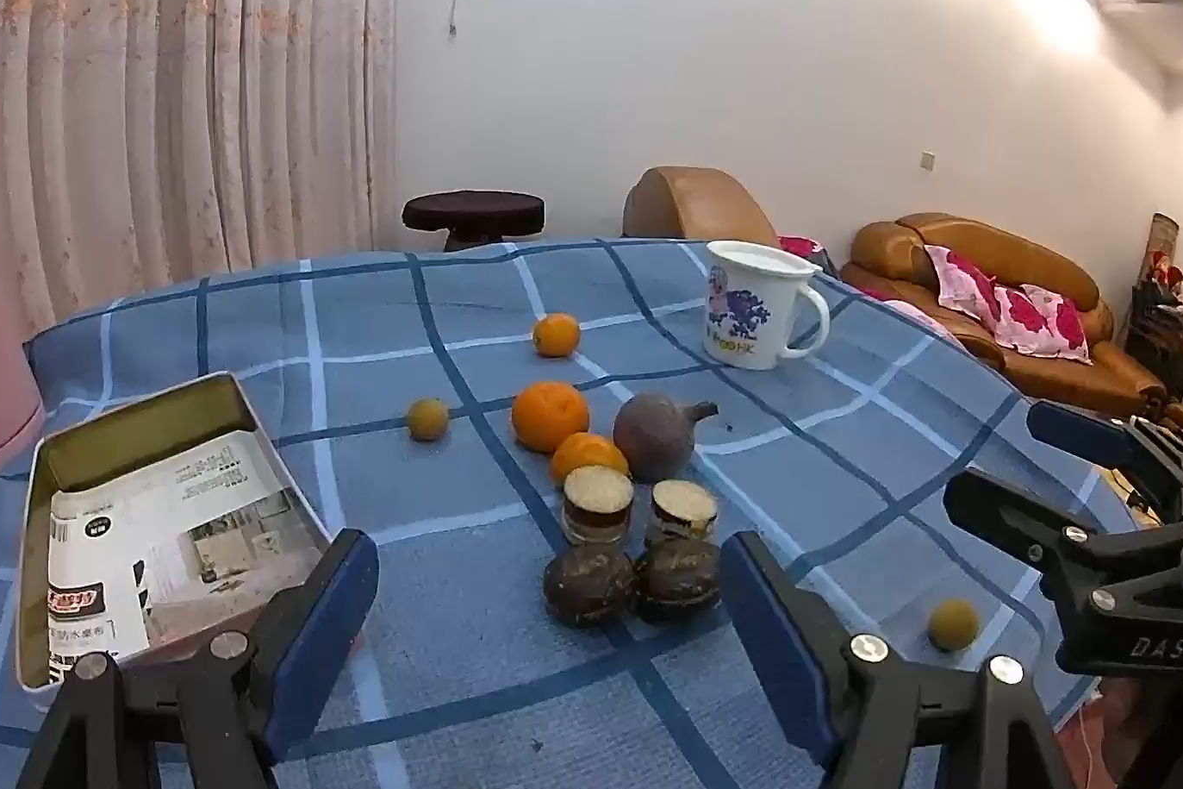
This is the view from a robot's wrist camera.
How far away from the viewer does the dark brown round fruit at (589, 578) sit in millimeters? Roughly is fine. approx. 208 mm
Which is closest to the camera between the small yellow-green fruit at (953, 624) and the white enamel mug? the small yellow-green fruit
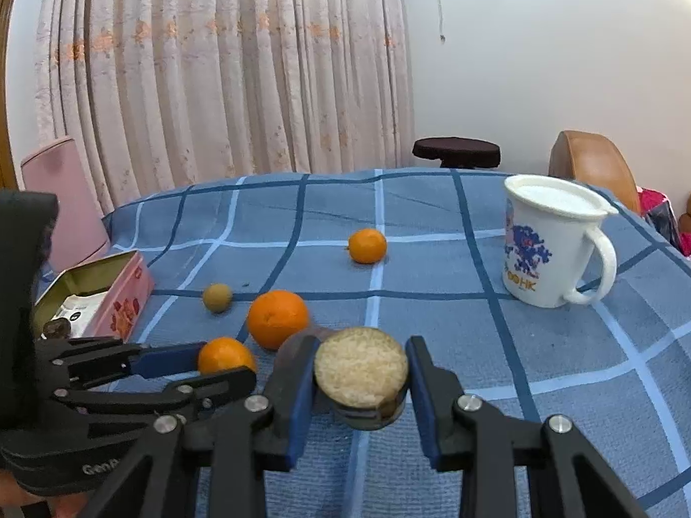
How far away from the viewer does the white printed mug sit in millimeters? Roughly is fine. approx. 192 mm
